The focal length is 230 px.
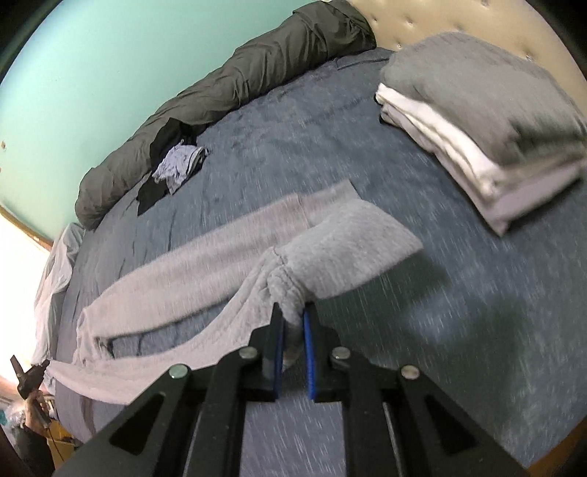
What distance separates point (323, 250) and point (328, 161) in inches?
9.18

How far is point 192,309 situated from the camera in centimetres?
30.2

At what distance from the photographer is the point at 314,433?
0.164 meters

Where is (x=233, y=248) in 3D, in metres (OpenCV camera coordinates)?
(-0.085, -0.005, 0.315)

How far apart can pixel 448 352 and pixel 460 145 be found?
0.192 m

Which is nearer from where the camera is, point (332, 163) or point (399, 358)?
point (399, 358)

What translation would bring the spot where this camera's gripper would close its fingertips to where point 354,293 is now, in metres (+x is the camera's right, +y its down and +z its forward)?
(0.062, 0.006, 0.097)

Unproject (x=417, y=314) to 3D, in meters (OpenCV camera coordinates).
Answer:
(0.118, 0.060, 0.185)

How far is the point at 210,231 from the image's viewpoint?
14.48 inches

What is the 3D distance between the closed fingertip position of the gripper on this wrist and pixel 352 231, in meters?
0.073

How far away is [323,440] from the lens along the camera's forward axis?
158 millimetres

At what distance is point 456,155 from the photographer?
168 mm

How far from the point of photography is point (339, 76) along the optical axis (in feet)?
1.572

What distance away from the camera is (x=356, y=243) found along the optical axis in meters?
0.155

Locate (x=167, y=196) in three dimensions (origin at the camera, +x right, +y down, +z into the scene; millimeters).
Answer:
(-349, -152, 541)

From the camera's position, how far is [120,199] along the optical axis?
0.795 meters

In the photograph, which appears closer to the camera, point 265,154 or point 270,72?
point 265,154

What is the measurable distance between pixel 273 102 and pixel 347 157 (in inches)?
15.45

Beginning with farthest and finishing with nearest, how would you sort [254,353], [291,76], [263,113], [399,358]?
[291,76] → [263,113] → [399,358] → [254,353]

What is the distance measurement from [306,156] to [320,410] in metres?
0.372

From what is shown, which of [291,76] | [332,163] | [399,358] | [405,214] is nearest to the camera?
[399,358]

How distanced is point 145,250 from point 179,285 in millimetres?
221

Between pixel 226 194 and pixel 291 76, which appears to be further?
pixel 291 76

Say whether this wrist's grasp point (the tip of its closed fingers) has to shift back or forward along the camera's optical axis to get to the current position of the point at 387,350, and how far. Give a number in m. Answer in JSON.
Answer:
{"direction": "forward", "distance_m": 0.053}

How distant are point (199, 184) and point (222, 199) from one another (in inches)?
5.24

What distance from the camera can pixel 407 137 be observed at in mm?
286

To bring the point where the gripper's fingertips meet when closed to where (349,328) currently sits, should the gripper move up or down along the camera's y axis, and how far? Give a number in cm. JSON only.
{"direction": "down", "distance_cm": 3.9}
